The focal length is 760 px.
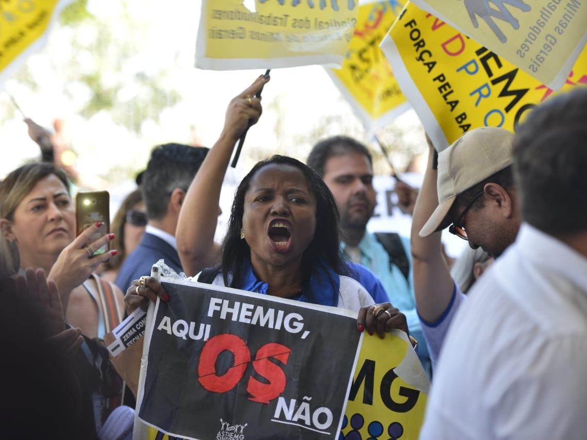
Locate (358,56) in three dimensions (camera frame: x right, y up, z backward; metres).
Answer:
(0.47, 1.17, -5.41)

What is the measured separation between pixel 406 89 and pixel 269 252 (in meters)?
1.14

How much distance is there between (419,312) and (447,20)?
130 centimetres

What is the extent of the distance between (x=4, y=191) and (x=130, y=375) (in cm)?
150

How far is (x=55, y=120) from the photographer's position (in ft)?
22.2

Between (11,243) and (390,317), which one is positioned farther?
(11,243)

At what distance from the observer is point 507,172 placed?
2653mm

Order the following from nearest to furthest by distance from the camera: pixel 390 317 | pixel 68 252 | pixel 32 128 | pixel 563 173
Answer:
pixel 563 173
pixel 390 317
pixel 68 252
pixel 32 128

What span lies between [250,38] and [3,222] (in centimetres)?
153

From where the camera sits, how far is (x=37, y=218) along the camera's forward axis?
148 inches

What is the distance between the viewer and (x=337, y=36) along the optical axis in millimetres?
3777

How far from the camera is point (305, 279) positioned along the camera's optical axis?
3.03 metres

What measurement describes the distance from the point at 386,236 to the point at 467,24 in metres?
1.79

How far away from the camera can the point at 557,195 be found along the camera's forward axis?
4.61 ft

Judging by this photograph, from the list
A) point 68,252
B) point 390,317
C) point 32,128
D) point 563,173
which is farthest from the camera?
point 32,128

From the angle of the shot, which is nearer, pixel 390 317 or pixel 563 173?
pixel 563 173

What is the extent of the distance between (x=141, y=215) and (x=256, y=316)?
312 centimetres

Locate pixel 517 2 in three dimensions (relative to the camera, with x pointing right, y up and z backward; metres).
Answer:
(0.94, 0.91, -3.16)

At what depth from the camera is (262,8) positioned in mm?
3577

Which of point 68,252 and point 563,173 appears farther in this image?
point 68,252

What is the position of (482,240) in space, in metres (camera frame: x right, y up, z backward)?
(0.65, -0.07, -2.63)

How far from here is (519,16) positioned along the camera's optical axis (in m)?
3.15

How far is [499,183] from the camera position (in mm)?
2653
